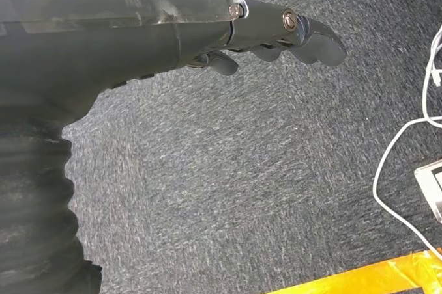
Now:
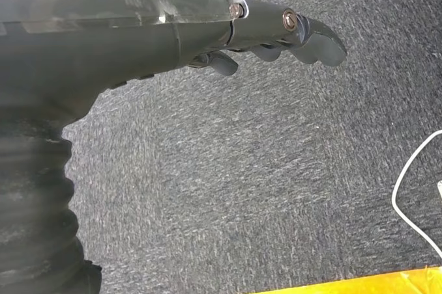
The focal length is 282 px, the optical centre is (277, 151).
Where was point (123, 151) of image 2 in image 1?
[107, 171]
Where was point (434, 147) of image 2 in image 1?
[408, 137]
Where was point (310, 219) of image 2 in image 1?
[297, 219]
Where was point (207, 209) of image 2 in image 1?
[196, 219]
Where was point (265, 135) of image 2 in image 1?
[247, 141]
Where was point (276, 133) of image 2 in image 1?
[257, 138]
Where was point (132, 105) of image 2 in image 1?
[112, 123]
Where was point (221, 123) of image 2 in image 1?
[203, 134]
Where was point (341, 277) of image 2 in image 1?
[332, 272]
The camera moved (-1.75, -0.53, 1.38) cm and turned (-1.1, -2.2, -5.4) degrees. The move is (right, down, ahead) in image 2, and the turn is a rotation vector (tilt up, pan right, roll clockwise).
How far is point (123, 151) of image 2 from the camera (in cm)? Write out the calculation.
Match in image 1: (107, 171)
Lens distortion: small
Corrected for the turn = (107, 171) rotated by (1.1, 2.2, 5.4) degrees = (121, 150)
Parallax in x = 121 − 123 = -2 px, too small to triangulate
Depth by eye ≈ 96.9 cm
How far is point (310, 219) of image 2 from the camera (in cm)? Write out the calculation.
Match in image 1: (297, 219)
Lens distortion: small
Corrected for the turn = (297, 219) rotated by (1.1, 2.2, 5.4) degrees = (302, 216)
Parallax in x = 302 − 310 = -8 px, too small to triangulate
Depth by eye ≈ 63.9 cm
